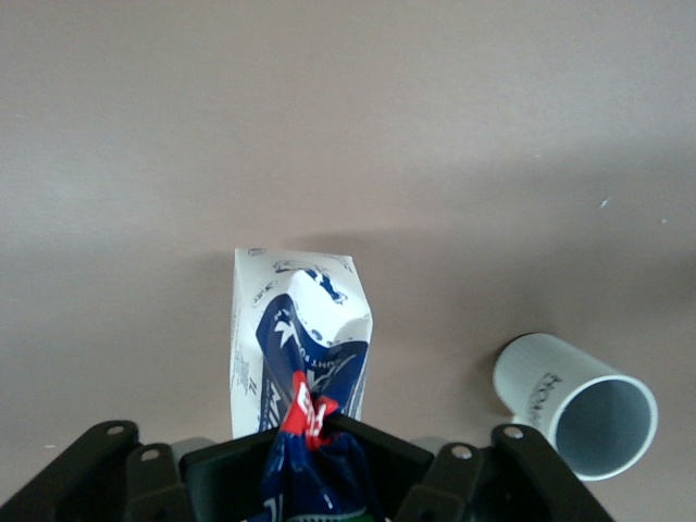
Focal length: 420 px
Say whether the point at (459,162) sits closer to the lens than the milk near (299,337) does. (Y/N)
N.
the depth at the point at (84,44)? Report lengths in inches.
12 inches.
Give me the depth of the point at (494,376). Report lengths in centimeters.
38 centimeters.
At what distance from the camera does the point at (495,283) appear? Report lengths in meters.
0.37 meters.
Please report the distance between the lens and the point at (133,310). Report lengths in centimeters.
34 centimeters.
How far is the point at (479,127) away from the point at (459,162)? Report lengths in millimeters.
32 millimeters.
